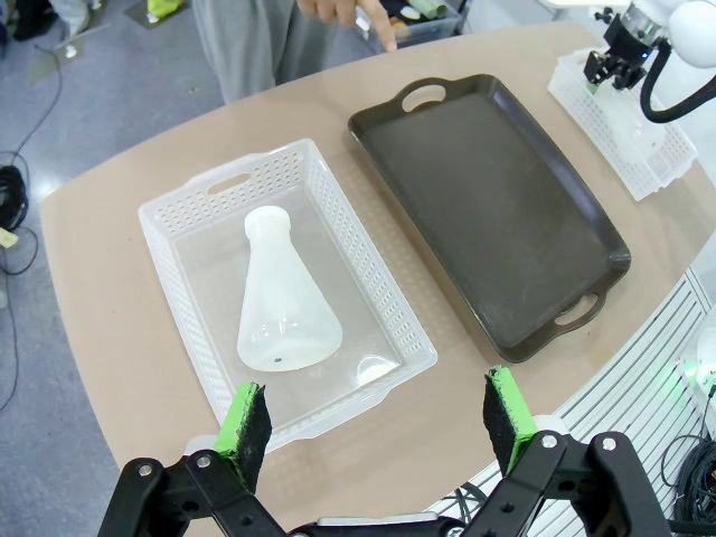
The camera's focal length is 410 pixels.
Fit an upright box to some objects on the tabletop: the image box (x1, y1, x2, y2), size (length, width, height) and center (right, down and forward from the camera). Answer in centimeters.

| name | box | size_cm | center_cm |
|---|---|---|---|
| brown serving tray | [349, 75, 631, 362] | [41.4, 29.5, 2.8] | [19.2, -10.4, 53.0] |

